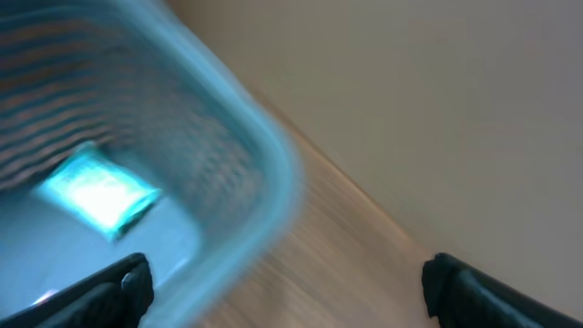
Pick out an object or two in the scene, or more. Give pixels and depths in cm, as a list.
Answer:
- pale packet (96, 193): 37.9 cm

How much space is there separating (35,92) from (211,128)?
18.7 centimetres

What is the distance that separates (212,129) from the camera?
0.958ft

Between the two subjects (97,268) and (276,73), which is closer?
(97,268)

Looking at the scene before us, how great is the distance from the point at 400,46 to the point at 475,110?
13.4cm

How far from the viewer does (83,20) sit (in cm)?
27.5

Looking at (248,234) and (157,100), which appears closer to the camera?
(248,234)

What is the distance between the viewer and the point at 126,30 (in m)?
0.283

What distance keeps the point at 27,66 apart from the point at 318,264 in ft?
1.518

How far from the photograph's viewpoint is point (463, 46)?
1.181ft

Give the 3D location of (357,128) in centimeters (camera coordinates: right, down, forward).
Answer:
(11.9, -6.5, 54.1)

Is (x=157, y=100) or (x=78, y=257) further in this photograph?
(x=78, y=257)

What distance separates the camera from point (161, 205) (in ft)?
1.400

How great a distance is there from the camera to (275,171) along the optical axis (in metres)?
0.248

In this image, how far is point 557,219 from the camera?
1.345 feet

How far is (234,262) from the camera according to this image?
19.8cm

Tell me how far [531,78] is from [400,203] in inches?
12.10

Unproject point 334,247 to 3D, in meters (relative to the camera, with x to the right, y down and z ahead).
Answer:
(0.078, 0.151, 0.540)
